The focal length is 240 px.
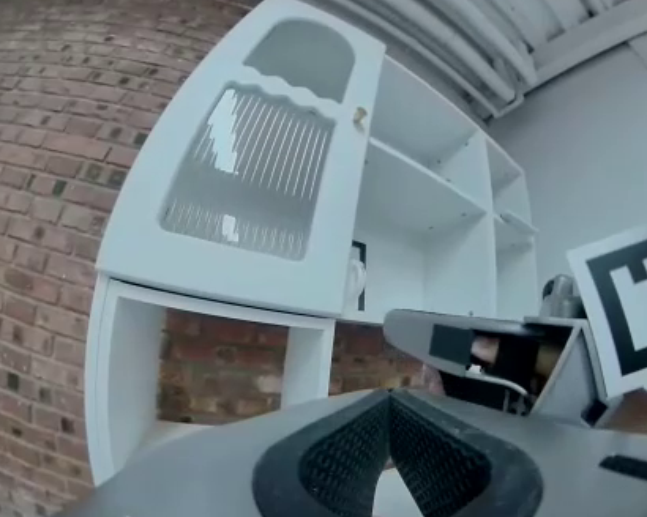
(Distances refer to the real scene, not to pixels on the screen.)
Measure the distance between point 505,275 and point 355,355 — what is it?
590mm

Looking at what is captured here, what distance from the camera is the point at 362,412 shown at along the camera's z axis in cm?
8.1

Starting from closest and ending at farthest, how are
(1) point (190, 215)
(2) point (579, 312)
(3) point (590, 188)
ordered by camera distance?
(2) point (579, 312), (1) point (190, 215), (3) point (590, 188)

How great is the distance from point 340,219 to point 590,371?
30.7cm

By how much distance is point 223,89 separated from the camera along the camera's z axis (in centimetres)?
31.2

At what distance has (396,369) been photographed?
0.665 metres

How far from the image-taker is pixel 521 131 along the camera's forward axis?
3.306 ft

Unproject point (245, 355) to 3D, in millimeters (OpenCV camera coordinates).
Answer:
(-188, 221, 536)

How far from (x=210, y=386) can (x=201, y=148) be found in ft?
1.571

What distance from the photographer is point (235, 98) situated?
32.2cm

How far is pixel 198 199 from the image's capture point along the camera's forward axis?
11.11 inches

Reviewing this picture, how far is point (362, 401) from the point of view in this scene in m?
0.090

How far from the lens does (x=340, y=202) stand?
335 millimetres

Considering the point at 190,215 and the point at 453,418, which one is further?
the point at 190,215

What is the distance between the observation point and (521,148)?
0.997m

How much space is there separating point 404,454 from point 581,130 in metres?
1.523

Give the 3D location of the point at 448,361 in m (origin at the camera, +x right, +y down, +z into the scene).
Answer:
(0.065, 0.056, 0.108)

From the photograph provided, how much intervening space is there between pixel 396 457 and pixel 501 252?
2.856ft

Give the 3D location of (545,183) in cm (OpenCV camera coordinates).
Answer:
(107.0, -40.7, 84.2)

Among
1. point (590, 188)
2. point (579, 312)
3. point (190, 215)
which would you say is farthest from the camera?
point (590, 188)

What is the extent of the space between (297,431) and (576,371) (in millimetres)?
107

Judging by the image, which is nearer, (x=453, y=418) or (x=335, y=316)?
(x=453, y=418)

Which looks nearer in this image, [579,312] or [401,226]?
[579,312]
